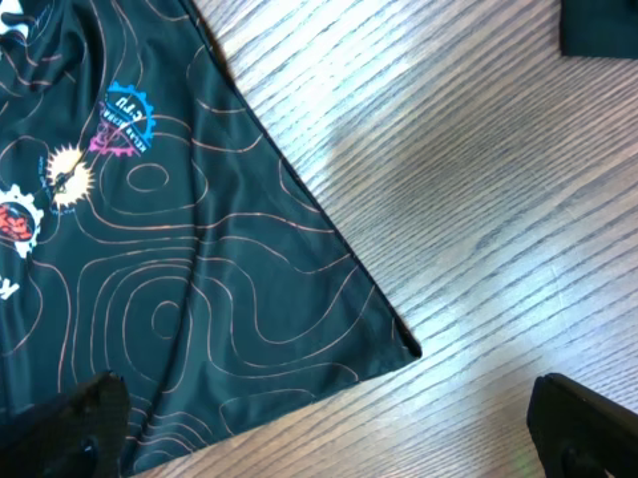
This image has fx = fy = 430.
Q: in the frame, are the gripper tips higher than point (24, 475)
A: Yes
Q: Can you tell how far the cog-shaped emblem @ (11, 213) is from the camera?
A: 269 mm
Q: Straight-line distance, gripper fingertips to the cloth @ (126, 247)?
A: 214 mm
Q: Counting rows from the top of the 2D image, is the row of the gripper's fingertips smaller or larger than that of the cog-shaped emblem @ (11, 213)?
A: Larger
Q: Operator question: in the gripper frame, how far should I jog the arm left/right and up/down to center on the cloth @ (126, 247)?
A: Left: 126 mm, down: 45 mm
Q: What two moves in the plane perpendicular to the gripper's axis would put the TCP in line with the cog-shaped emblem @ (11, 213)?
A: Left: 201 mm, down: 27 mm
